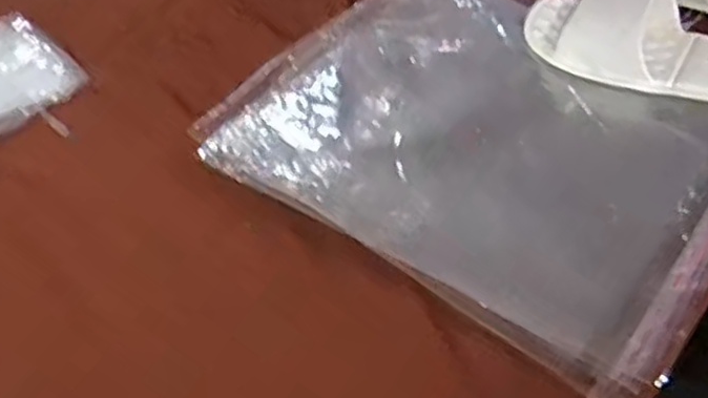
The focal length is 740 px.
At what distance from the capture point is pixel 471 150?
1.921 ft

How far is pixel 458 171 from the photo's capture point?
0.58 m

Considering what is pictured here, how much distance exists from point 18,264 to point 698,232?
1.748 feet

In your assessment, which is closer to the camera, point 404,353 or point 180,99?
point 404,353

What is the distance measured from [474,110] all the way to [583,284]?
0.612 feet

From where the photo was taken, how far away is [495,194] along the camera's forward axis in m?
0.56

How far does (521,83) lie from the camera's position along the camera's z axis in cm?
61.8

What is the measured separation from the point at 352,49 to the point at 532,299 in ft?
0.96

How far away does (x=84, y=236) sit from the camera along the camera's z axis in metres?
0.67

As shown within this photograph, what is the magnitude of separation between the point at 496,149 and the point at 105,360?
1.109 feet

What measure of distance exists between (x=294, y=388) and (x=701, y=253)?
297 mm

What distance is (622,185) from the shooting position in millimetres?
528

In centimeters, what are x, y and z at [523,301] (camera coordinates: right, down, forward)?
(11.3, 6.8, 48.0)

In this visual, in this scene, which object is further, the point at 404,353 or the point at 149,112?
the point at 149,112

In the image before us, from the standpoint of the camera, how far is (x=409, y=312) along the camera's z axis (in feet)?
1.67

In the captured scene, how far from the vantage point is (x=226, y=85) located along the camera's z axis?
72.9cm

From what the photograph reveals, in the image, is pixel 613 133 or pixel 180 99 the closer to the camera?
pixel 613 133

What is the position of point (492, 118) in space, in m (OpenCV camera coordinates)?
(0.114, -0.066, 0.601)

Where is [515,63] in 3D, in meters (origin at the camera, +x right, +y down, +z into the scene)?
(0.141, -0.117, 0.636)

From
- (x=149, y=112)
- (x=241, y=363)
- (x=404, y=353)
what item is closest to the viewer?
(x=404, y=353)

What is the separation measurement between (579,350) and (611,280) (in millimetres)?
61

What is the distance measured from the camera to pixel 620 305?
0.47 m

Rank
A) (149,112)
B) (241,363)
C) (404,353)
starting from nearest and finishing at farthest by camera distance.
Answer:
1. (404,353)
2. (241,363)
3. (149,112)
